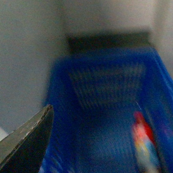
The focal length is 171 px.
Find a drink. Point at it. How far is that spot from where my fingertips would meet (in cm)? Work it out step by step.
Where the fingertips would meet: at (121, 111), depth: about 10.0 cm
Drink: at (143, 140), depth: about 53.7 cm
Ahead = object depth - fingertip depth = 53.7 - 10.0 = 43.7 cm
Right of the fingertips: about 10.6 cm
Down from the fingertips: about 19.0 cm
Total distance = sqrt(ahead^2 + right^2 + down^2) = sqrt(43.7^2 + 10.6^2 + 19.0^2) = 48.8 cm
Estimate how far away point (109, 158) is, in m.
0.536
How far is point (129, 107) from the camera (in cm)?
64.5
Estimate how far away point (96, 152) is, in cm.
55.0
